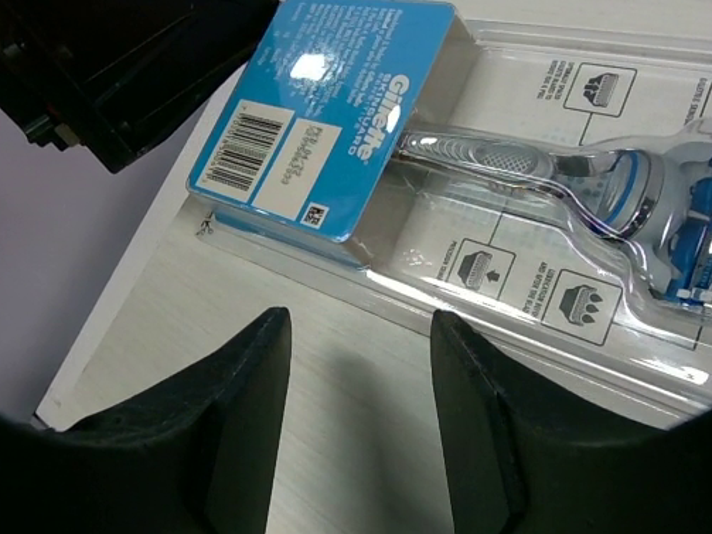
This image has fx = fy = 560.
The range from the camera to point column 531, row 75 is 167 mm.
Point column 592, row 82 lies at roughly 157 mm from the camera.
The direct distance between point column 592, row 82 and point column 535, row 27 works out to 29 mm.
The extra depth of point column 535, row 27 over point column 632, row 146 is 25 mm.
Point column 347, row 486 is at a depth of 150 mm.
